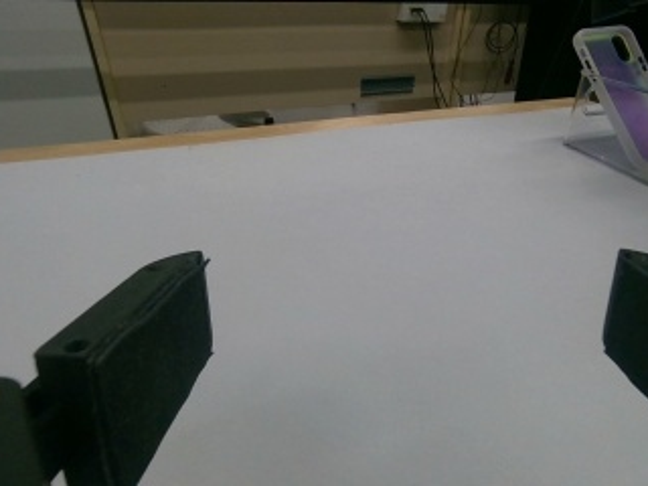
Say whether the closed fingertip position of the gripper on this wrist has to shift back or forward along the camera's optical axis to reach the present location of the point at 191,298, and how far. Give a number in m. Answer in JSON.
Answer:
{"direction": "back", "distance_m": 0.024}

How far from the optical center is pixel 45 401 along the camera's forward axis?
2.44 inches

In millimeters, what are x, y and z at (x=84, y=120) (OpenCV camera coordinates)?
(-690, -355, 1317)

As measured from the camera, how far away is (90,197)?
33.1 cm

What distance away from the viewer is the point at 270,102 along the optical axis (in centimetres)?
148.4

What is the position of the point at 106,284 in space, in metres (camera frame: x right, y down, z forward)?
(-0.117, 0.022, 0.246)

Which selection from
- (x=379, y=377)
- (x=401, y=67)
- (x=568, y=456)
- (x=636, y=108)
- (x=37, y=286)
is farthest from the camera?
(x=401, y=67)

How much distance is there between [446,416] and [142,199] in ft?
0.848

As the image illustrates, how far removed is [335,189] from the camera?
345 millimetres

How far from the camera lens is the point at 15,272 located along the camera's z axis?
255 mm

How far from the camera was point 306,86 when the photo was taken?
4.889 ft

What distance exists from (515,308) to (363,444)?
11.4 cm

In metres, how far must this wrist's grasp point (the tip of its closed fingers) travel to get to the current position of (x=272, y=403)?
0.099

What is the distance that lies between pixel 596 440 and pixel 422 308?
0.094 m

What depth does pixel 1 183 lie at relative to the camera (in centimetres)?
34.9

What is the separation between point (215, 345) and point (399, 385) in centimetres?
8.6

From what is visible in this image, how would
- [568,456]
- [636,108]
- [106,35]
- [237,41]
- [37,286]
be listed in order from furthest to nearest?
[237,41]
[106,35]
[636,108]
[37,286]
[568,456]

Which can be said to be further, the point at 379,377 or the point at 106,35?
the point at 106,35

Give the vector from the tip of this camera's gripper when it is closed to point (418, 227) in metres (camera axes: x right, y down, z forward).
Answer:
(0.045, -0.017, 0.185)

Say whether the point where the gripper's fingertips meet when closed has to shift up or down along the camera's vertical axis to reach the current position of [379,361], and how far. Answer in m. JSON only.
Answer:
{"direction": "down", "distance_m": 0.047}

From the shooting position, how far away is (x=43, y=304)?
9.15 inches

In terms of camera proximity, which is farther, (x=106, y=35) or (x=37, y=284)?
(x=106, y=35)

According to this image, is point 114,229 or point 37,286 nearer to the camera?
point 37,286

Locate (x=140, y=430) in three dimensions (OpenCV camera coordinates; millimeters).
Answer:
(-28, 29, 70)

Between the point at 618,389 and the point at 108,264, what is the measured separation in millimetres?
269

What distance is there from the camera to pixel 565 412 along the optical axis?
172 mm

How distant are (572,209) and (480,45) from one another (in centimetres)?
152.0
